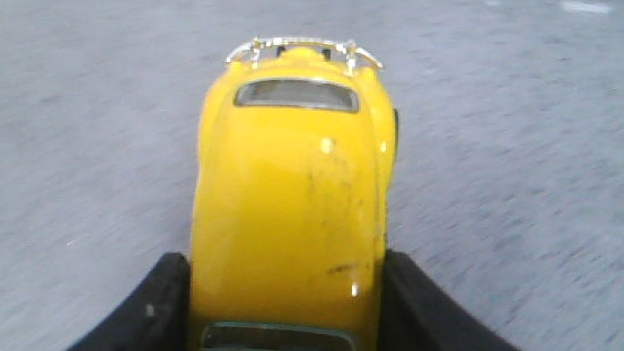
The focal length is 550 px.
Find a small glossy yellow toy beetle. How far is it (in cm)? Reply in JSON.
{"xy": [298, 124], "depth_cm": 11.4}
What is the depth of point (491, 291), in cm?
22.8
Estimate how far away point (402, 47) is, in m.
0.272
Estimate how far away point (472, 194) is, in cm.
24.3
